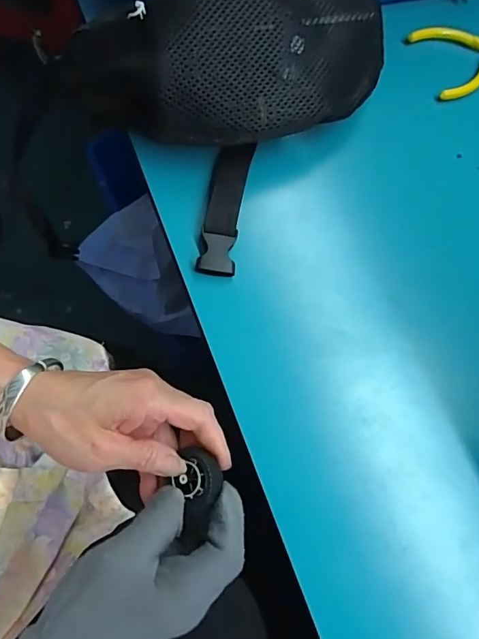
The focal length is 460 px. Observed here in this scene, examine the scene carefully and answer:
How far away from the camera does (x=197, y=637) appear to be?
13.18 inches

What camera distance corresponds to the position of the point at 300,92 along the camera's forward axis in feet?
1.191

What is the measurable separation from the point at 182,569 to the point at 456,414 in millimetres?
227

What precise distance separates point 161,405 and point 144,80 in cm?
23.6

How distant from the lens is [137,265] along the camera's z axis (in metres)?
0.810

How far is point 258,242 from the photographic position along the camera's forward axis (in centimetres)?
37.3

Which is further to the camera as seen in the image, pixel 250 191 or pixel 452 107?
pixel 452 107

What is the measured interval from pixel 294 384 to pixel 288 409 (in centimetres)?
1.9

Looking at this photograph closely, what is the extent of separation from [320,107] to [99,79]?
0.174 m

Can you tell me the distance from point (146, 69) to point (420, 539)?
0.376m

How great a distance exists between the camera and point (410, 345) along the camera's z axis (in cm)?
36.8

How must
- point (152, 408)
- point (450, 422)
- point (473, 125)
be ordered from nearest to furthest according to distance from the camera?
point (152, 408)
point (450, 422)
point (473, 125)

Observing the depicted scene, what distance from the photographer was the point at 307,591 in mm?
305

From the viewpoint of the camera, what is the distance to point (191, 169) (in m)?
0.387

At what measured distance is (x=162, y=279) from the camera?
2.593 ft

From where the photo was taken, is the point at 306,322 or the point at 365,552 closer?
the point at 365,552

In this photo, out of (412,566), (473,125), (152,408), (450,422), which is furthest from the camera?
(473,125)

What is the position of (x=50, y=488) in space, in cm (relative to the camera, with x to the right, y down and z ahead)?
(-15.5, 13.8, 35.2)

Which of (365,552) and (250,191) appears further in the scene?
(250,191)

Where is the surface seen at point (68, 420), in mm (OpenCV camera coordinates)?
(-97, 58, 247)

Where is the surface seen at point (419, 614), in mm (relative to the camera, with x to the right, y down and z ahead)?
(113, 191, 304)

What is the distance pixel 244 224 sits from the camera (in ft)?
1.218

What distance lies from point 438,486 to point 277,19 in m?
0.357
